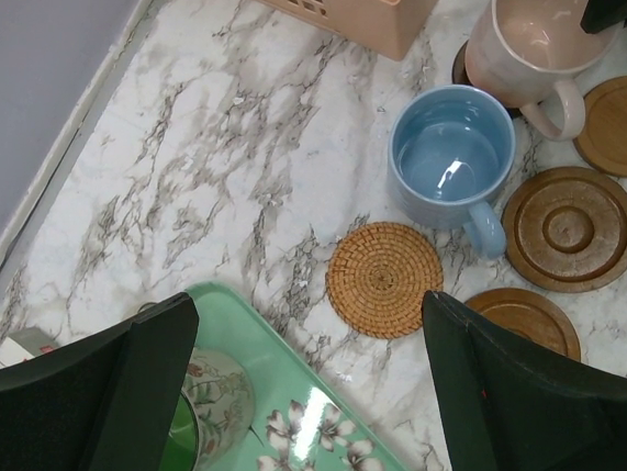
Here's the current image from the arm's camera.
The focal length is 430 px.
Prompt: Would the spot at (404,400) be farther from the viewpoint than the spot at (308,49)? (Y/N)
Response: N

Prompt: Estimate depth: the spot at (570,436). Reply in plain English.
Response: The spot at (570,436) lies at roughly 2.3 in from the camera.

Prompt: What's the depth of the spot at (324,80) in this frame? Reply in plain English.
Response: The camera's distance to the spot at (324,80) comes out to 17.3 in.

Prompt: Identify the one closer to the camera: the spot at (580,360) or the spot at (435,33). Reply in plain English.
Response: Between the spot at (580,360) and the spot at (435,33), the one more in the foreground is the spot at (580,360).

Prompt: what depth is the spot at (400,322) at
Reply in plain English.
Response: The spot at (400,322) is at a depth of 15.2 in.

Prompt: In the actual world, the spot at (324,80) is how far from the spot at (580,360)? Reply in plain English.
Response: Straight-line distance, the spot at (324,80) to the spot at (580,360): 13.7 in.

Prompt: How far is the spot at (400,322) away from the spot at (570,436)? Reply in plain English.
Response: The distance from the spot at (400,322) to the spot at (570,436) is 13.1 in.

